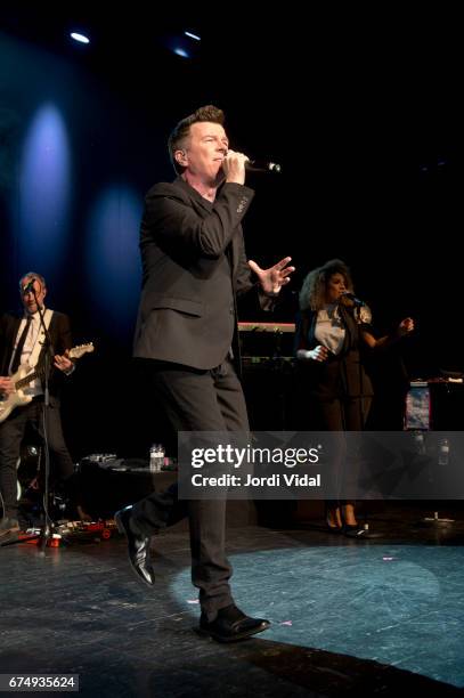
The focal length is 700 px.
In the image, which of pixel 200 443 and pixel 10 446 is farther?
pixel 10 446

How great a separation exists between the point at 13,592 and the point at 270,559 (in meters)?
1.54

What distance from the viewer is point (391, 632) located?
2.67 m

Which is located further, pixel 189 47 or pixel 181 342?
pixel 189 47

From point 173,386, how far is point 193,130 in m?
1.05

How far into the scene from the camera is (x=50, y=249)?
23.1ft

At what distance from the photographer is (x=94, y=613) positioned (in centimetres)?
303

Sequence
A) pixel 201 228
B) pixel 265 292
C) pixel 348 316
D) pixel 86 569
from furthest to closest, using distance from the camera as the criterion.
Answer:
1. pixel 348 316
2. pixel 86 569
3. pixel 265 292
4. pixel 201 228

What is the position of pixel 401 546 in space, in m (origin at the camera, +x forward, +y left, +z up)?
(4.68, -1.14, -1.33)

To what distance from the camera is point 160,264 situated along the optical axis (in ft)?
8.91

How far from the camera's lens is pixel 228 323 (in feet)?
9.00

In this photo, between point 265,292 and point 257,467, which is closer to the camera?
point 265,292

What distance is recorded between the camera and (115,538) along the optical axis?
5.09 m

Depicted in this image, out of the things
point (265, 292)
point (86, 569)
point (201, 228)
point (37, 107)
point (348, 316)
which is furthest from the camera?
point (37, 107)

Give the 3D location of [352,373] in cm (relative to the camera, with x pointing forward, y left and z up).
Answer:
(521, -90, -18)

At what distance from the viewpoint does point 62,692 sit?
6.80 feet

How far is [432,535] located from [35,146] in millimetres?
5186

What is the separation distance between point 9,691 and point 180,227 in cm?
163

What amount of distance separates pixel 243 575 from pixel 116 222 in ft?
15.7

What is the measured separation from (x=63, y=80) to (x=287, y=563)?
551 cm

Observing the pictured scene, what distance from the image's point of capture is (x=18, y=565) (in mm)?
4172

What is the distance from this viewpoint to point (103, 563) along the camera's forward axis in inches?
165

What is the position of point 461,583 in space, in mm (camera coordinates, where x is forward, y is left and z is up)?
(3557, -1167, -1193)
